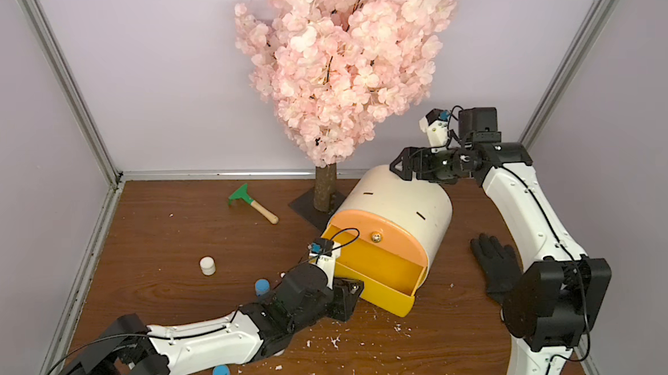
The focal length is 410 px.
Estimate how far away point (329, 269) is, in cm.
74.8
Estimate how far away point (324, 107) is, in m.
0.74
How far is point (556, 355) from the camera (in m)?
0.57
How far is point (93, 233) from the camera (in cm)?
116.8
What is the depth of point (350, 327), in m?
0.93
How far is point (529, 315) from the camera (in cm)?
53.6
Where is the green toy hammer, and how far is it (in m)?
(243, 191), 1.150 m
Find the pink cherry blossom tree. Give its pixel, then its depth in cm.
(328, 76), 68.4 cm
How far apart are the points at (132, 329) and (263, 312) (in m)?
0.23
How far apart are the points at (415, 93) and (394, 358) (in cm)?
54.8
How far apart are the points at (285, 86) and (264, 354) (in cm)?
43.5
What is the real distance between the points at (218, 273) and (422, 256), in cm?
48.3
